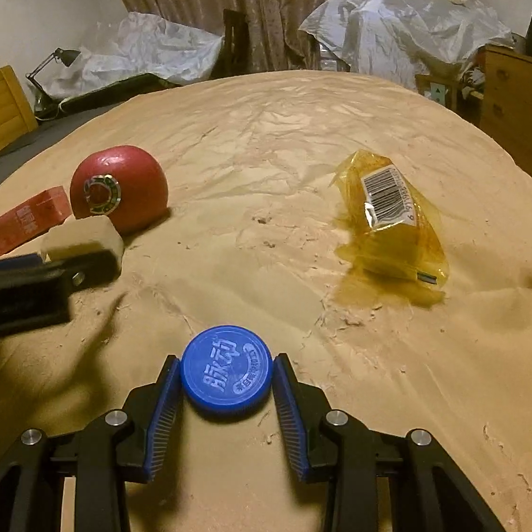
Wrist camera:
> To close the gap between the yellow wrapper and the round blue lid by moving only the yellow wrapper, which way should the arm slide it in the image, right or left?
left
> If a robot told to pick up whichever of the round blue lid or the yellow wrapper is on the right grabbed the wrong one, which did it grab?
the round blue lid
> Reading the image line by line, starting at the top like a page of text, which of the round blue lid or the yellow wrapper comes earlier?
the yellow wrapper
